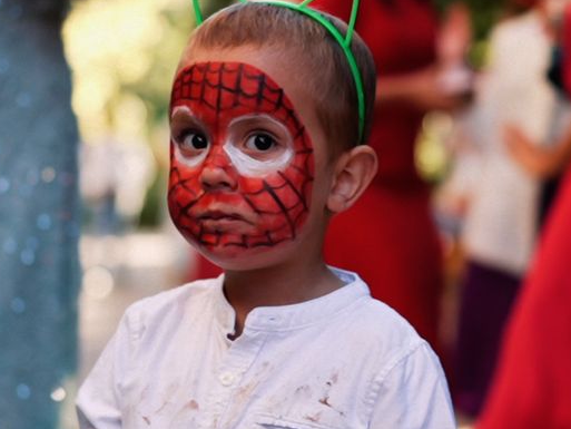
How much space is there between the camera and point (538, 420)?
3824 mm

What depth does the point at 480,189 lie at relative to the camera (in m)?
6.28

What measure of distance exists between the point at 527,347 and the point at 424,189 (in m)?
0.70

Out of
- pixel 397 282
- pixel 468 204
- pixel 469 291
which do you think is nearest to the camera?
pixel 397 282

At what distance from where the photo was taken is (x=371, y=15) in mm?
4051

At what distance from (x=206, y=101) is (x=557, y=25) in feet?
7.31

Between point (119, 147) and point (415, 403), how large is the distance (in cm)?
1142

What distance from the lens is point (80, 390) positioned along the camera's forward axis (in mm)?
2083

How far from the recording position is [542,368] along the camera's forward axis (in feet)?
12.6

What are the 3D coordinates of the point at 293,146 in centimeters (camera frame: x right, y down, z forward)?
(1, -10, 189)

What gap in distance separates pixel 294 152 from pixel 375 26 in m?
2.21

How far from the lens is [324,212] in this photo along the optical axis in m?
1.99

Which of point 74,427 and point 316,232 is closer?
point 316,232

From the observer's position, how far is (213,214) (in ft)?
6.11

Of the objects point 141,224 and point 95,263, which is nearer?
point 95,263

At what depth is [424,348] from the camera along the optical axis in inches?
75.1

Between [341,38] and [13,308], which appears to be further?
[13,308]

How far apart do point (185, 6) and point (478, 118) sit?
12.0m

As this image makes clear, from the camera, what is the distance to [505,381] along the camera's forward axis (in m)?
3.92

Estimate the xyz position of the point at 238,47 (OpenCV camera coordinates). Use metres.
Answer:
(-0.07, -0.24, 1.88)

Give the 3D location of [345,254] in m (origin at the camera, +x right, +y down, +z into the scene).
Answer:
(0.19, 0.13, 4.13)

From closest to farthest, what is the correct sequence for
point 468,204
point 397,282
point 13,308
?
1. point 13,308
2. point 397,282
3. point 468,204

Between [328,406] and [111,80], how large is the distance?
15036 millimetres
